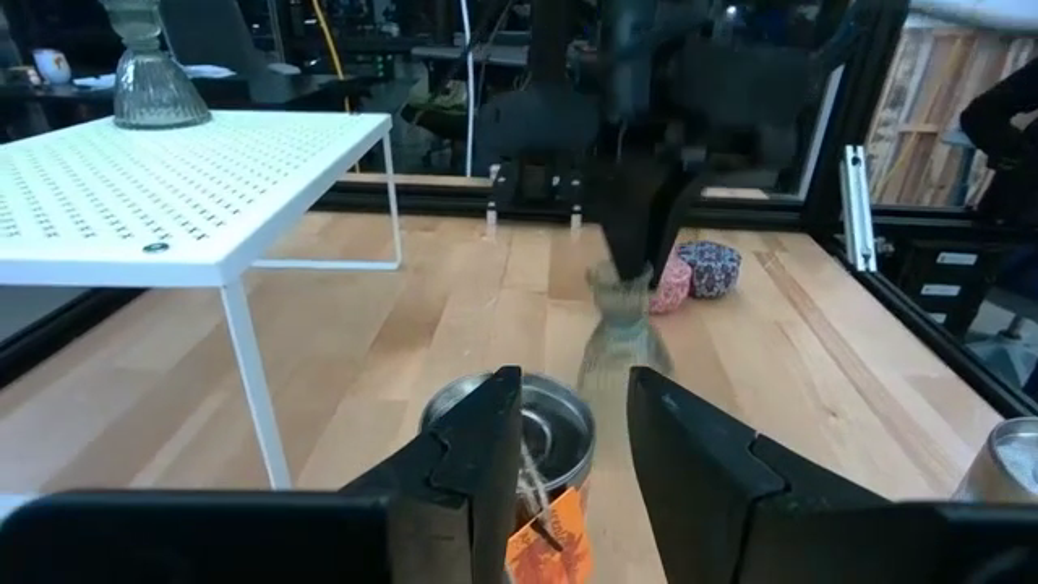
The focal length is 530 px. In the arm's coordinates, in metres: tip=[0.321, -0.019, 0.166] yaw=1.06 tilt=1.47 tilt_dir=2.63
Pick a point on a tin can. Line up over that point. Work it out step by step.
Tin can: pixel (999, 480)
Where the gripper would land: below the picture
Error right in the picture ≈ 0.198 m
Error up in the picture ≈ 0.078 m
Picture right, in the arm's axes = (cos(yaw), sin(yaw)) = (cos(1.06), sin(1.06)) = (0.489, 0.872)
Picture up, in the arm's axes = (-sin(yaw), cos(yaw)) = (-0.872, 0.489)
Move = error right × picture right + error up × picture up = 0.198 × (0.489, 0.872) + 0.078 × (-0.872, 0.489) = (0.029, 0.211) m
Goal = tip + move = (0.321, -0.019) + (0.029, 0.211) = (0.350, 0.192) m
Distance to move = √(0.029² + 0.211²) = 0.213 m
Lined up before the move (within 0.02 m)? 0.213 ≥ 0.02, so no
